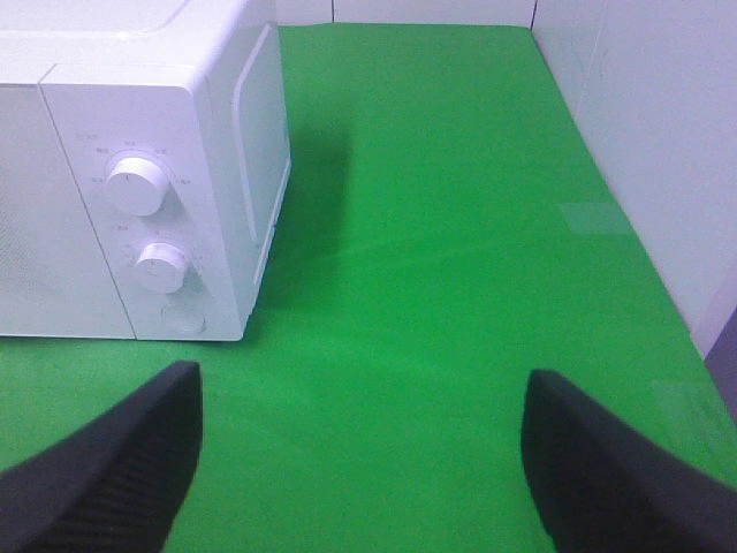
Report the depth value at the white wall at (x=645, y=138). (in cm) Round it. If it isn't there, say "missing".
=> 63 centimetres.
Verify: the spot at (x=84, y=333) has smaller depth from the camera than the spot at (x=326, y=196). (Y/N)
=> Y.
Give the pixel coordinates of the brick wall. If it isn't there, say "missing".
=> missing
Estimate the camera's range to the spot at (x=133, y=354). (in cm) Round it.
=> 50 centimetres.
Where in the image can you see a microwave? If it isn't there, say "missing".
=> (x=127, y=174)
